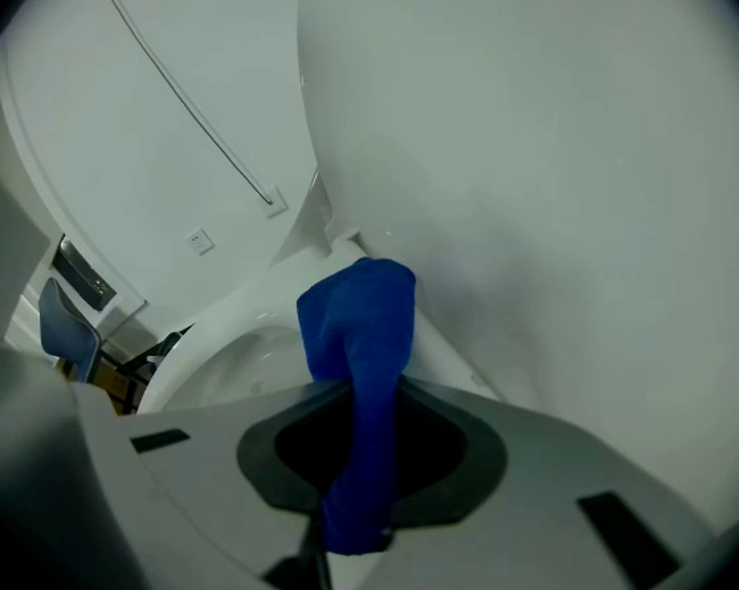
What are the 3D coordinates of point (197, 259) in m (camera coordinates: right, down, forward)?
(-0.721, -0.135, 0.684)

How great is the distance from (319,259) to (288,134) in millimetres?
586

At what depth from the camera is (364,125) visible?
0.105 meters

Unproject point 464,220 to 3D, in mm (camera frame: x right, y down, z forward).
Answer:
(42, -33, 79)

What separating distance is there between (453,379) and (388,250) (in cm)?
10.5

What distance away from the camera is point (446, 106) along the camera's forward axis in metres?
0.057

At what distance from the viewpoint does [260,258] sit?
768 millimetres

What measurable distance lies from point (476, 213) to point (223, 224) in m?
0.851

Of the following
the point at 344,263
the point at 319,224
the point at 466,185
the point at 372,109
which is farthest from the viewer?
the point at 319,224

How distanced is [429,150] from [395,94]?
0.038 meters

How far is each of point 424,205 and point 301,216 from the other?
0.203 metres

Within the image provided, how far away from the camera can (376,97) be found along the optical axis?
8.3 centimetres

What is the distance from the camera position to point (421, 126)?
0.240 ft

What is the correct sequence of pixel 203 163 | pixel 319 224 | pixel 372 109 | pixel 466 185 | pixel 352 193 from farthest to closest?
pixel 203 163, pixel 319 224, pixel 352 193, pixel 372 109, pixel 466 185

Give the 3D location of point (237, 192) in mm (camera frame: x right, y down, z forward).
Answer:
(-466, -352, 577)

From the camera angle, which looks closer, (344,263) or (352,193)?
(352,193)

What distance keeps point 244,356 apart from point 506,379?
0.360 metres

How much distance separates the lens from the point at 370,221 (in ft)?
0.541

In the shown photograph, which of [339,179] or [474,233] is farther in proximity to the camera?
[339,179]

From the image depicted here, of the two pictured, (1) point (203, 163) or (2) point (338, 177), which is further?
(1) point (203, 163)

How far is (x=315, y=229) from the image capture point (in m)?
0.252

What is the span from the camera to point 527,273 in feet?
0.204

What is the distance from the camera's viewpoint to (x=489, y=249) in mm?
73
